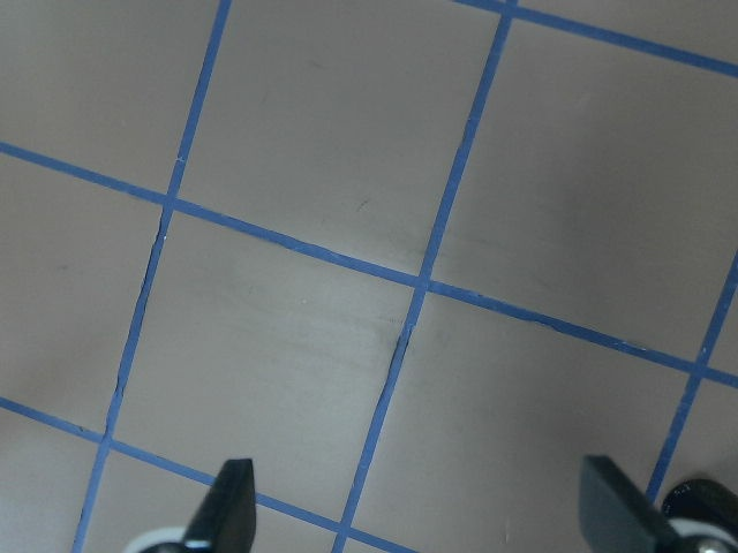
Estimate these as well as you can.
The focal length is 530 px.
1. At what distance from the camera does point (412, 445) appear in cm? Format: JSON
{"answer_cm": 47.6}
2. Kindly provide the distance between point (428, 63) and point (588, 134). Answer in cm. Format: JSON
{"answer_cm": 14.7}
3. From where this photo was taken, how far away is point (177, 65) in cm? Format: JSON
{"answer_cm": 48.0}
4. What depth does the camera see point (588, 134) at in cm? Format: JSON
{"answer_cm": 44.3}
